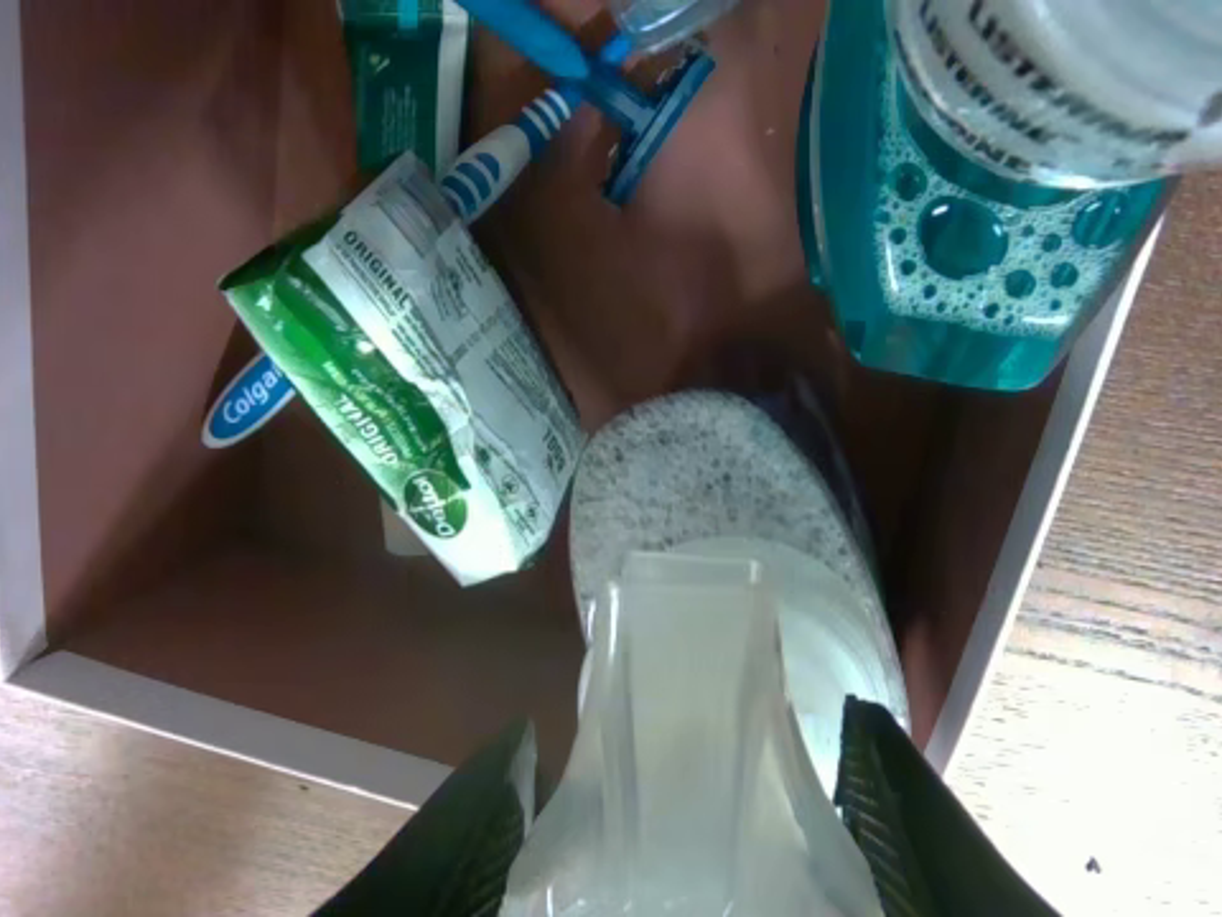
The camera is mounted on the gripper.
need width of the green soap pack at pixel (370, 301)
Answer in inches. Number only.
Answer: 2.0
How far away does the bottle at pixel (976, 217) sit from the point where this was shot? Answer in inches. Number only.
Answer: 3.2
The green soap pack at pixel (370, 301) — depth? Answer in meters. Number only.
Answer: 0.160
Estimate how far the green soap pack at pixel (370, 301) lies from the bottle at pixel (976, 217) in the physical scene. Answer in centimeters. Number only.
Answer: 11.8
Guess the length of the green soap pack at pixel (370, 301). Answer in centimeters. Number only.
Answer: 8.3
